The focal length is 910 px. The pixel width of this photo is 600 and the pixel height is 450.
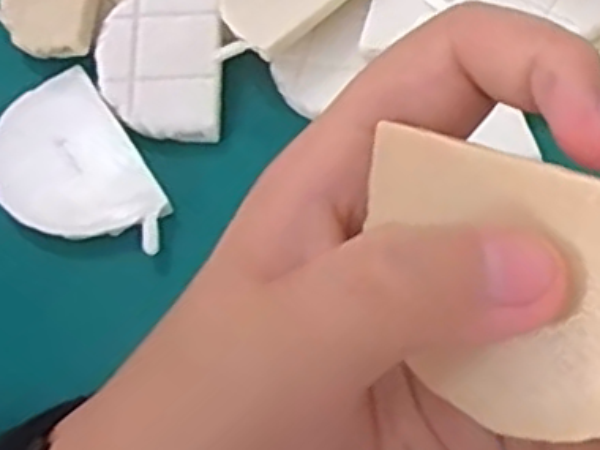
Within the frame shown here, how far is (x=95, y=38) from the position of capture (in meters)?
0.335

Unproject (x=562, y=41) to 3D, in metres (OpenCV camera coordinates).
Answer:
(0.044, -0.031, 0.148)

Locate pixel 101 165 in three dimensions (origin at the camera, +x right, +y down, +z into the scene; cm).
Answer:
(-6.3, -2.0, 31.5)

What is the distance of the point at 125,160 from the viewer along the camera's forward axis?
0.314m

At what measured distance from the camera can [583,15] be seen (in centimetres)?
31.3

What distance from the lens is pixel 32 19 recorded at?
13.72 inches

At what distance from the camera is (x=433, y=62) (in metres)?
0.162

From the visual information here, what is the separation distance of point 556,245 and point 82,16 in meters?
0.242

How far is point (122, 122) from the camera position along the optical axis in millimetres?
325

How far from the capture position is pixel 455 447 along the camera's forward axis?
19.1 centimetres

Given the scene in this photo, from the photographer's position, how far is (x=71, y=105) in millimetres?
330

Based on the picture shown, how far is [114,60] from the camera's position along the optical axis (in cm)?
33.1

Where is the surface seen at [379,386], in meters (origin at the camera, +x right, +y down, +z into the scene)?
(0.017, 0.032, 0.186)
